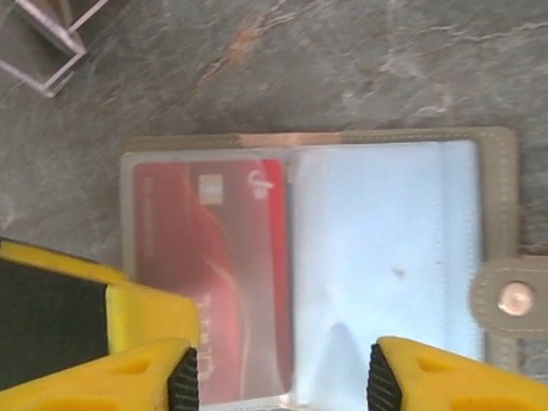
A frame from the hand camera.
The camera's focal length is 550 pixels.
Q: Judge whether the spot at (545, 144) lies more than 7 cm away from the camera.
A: Yes
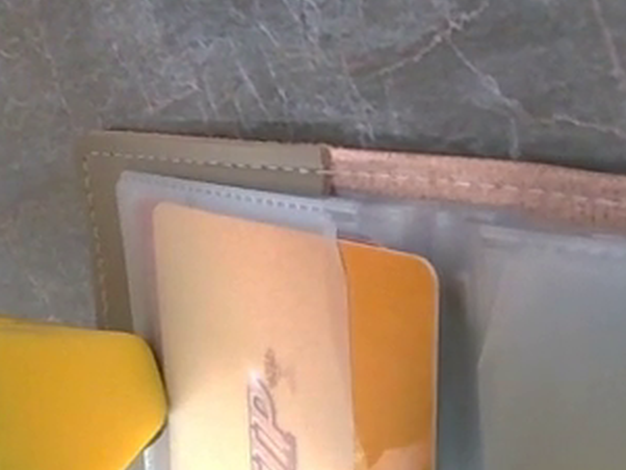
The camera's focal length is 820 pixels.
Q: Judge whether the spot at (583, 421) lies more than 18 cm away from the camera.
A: No
